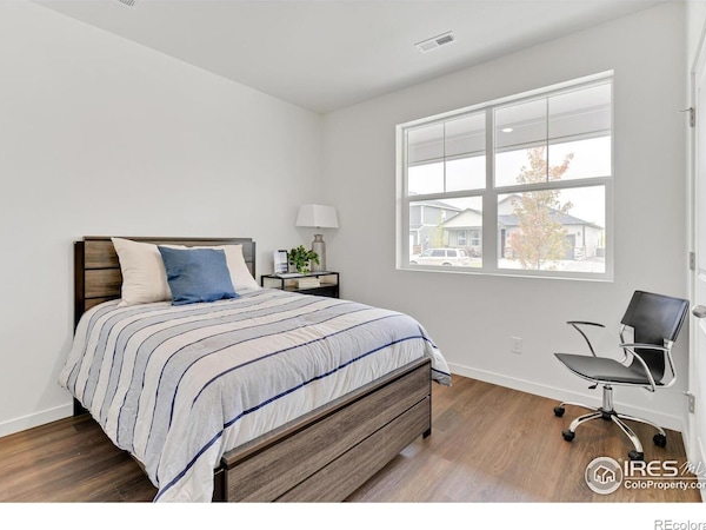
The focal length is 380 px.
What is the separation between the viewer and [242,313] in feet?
7.08

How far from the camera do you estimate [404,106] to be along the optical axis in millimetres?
3650

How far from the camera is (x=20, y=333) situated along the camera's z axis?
238 centimetres

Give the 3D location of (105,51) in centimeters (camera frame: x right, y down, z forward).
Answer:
(-177, -152, 269)

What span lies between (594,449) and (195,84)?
3.88 meters

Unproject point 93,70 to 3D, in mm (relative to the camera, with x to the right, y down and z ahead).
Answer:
(-1818, -1365, 2644)

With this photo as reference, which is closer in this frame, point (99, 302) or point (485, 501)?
point (485, 501)

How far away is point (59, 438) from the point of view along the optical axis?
2293 millimetres

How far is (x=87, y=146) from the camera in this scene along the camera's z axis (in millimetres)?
2631

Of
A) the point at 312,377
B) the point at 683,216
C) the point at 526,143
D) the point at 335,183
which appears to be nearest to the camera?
the point at 312,377

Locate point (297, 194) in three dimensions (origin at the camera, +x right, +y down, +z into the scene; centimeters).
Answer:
(-61, -77, 414)

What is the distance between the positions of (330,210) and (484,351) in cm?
213

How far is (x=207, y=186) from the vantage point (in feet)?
10.9

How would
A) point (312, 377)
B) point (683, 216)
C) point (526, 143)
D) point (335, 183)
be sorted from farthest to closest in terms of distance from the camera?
point (335, 183)
point (526, 143)
point (683, 216)
point (312, 377)

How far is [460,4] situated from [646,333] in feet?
7.59

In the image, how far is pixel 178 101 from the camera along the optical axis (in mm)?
3101

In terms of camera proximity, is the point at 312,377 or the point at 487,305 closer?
the point at 312,377

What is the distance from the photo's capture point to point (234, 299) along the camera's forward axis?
2.63 m

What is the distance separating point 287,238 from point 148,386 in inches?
105

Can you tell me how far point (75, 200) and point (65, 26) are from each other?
3.77 ft

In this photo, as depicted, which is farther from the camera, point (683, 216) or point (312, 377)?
point (683, 216)

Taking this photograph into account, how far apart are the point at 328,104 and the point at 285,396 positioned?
3.42 metres

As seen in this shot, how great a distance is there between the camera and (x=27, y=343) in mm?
2410
